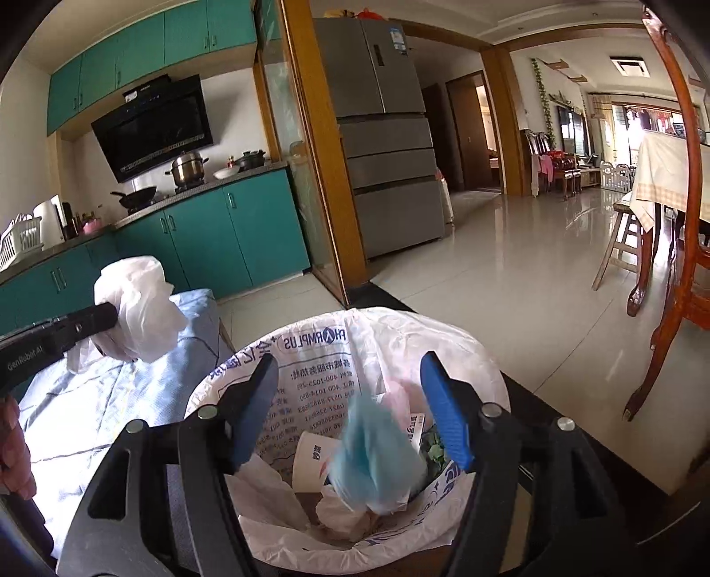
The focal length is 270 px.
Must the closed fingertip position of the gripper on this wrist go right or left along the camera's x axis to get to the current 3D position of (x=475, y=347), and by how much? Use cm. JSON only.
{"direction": "right", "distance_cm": 11.0}

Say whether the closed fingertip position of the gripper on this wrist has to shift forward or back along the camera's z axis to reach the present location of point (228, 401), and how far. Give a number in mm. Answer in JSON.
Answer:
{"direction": "back", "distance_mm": 51}

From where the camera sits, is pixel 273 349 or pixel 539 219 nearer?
pixel 273 349

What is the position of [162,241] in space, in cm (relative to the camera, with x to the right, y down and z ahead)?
(-122.4, -30.2, 144.6)

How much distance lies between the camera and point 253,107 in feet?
5.989

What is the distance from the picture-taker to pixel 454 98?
361.9 centimetres

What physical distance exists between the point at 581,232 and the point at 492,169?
3272 mm

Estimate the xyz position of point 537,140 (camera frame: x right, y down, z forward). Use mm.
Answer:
(2859, -2268, 3027)

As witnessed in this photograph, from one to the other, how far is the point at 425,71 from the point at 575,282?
4637 millimetres

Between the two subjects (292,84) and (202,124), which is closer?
(292,84)

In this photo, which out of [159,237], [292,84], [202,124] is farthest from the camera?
[202,124]

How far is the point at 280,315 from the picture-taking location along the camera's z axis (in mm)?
1441

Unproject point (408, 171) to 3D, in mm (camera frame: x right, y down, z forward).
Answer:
(394, -816, 1771)

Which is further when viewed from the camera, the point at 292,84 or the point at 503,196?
the point at 503,196

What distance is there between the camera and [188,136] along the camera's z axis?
160.2cm

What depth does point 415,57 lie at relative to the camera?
3048 millimetres

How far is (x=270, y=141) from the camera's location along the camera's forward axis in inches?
74.88

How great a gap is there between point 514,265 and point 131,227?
2443 mm

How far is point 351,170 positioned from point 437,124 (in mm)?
3664

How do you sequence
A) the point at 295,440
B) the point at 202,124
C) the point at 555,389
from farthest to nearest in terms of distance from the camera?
1. the point at 202,124
2. the point at 555,389
3. the point at 295,440

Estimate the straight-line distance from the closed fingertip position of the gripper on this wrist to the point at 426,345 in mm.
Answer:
178

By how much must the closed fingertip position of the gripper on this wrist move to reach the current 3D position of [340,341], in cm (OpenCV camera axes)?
(-1.5, 3.0, 20.9)

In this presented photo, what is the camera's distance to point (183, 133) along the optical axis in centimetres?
155.3

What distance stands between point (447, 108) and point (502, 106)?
1.121 meters

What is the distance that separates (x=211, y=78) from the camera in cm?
159.3

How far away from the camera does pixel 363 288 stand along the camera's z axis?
1.529m

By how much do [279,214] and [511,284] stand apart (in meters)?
1.468
